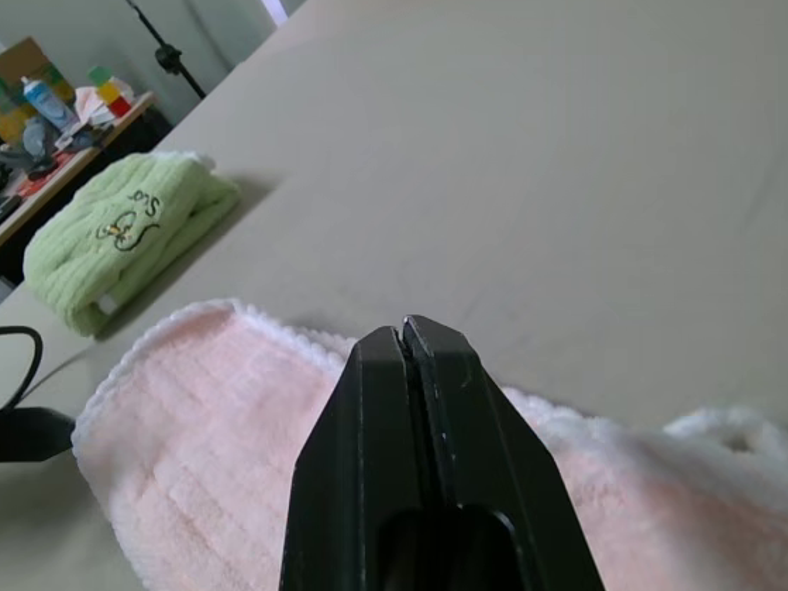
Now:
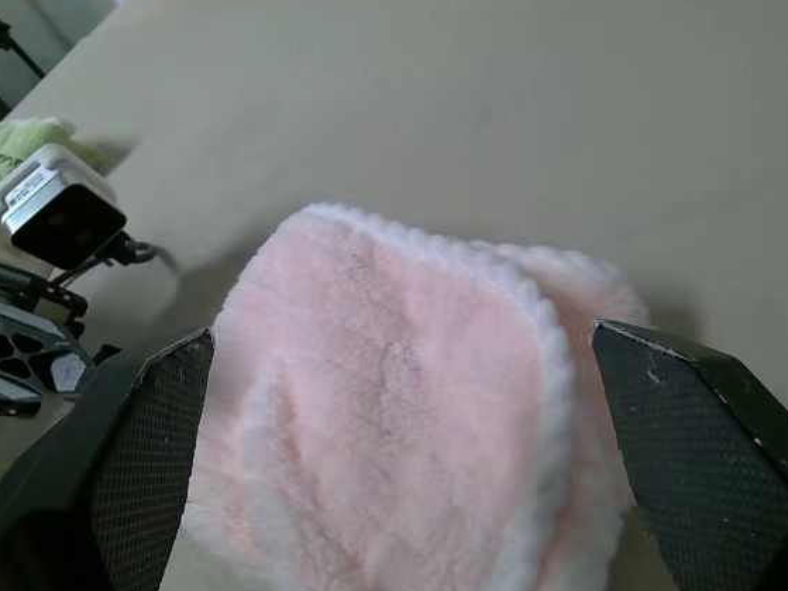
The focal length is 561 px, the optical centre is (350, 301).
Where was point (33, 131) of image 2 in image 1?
[172, 167]
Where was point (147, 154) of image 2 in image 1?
[288, 197]
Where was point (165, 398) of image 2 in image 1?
on the gripper
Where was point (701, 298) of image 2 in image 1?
out of view
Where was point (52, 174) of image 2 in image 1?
moved
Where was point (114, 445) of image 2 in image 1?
on the gripper
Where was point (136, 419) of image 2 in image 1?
on the gripper
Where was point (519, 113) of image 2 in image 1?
out of view
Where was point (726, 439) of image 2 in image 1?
on the gripper
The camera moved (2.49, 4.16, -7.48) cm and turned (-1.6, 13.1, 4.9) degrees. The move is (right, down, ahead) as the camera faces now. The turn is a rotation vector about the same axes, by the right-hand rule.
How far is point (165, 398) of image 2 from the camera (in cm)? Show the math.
In image 1: it moves with the camera, so can't triangulate
Depth by eye ≈ 7.9 cm
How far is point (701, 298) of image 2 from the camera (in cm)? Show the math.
In image 1: out of view, so can't triangulate
Depth by eye ≈ 17.7 cm
